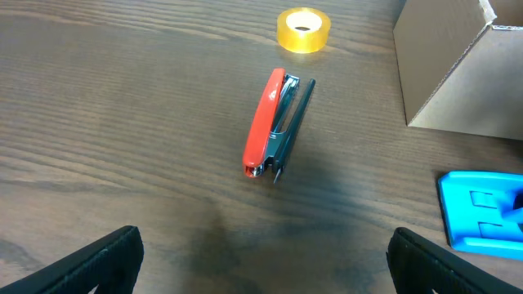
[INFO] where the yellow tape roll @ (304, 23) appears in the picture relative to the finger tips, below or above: above
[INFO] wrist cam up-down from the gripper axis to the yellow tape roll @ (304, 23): 67 millimeters up
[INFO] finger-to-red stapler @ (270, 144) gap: 108 millimeters
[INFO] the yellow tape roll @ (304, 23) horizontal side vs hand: right
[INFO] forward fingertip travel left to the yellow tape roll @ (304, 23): 241 millimeters
